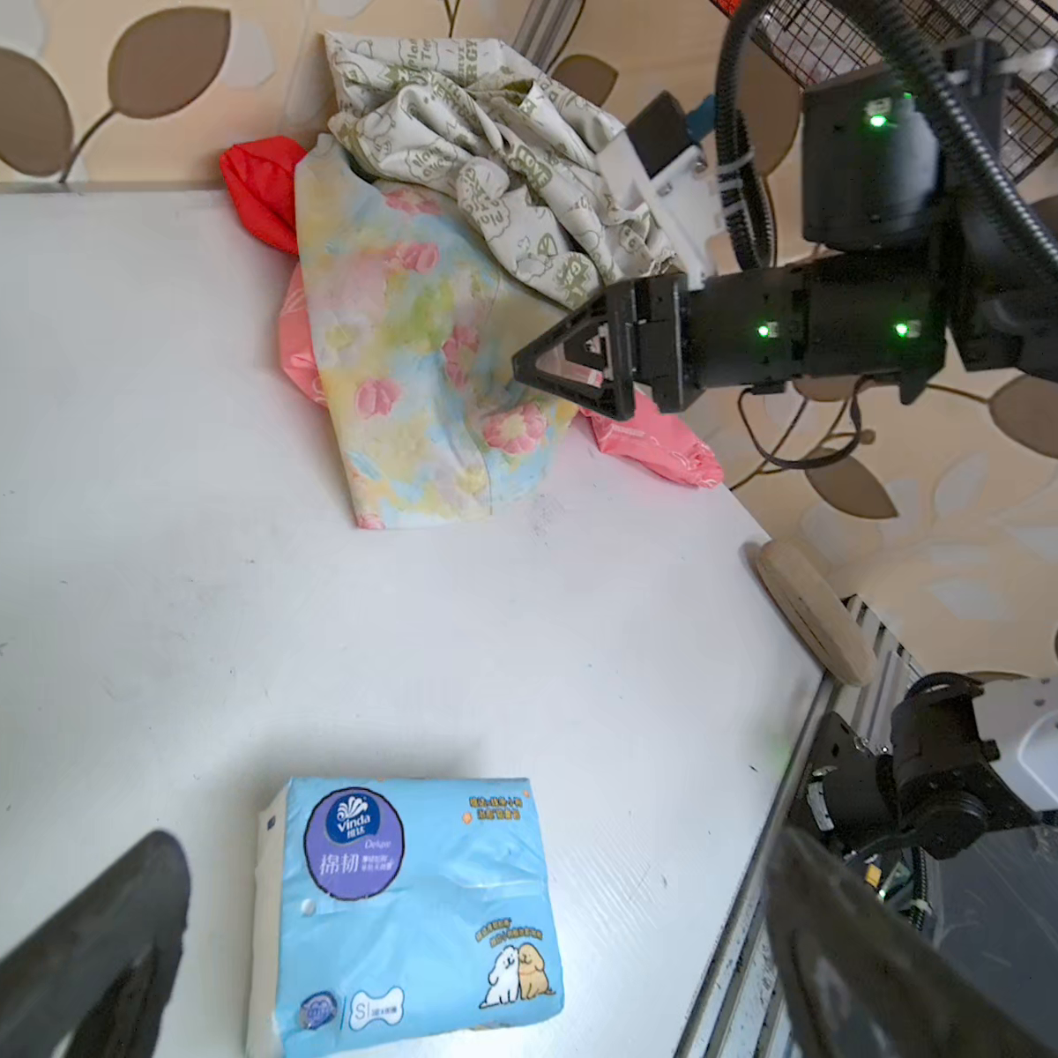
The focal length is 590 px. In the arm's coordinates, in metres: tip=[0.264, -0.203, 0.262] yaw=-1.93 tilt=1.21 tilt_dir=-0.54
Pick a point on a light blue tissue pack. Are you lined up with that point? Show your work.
Light blue tissue pack: at (401, 931)
Spot straight below the gripper: (225, 995)
Error right in the image ~ 0.059 m
Error up in the image ~ 0.018 m
Image right, in the arm's axes = (cos(yaw), sin(yaw)) = (cos(-1.93), sin(-1.93)) = (-0.352, -0.936)
Image up, in the arm's axes = (-sin(yaw), cos(yaw)) = (0.936, -0.352)
Move = error right * image right + error up * image up = 0.059 * (-0.352, -0.936) + 0.018 * (0.936, -0.352) = (-0.004, -0.062) m
New position = tip + move = (0.264, -0.203) + (-0.004, -0.062) = (0.260, -0.265) m
Distance to move = sqrt((-0.004)**2 + (-0.062)**2) = 0.062 m
Lined up (within 0.02 m)? 0.062 >= 0.02, so no
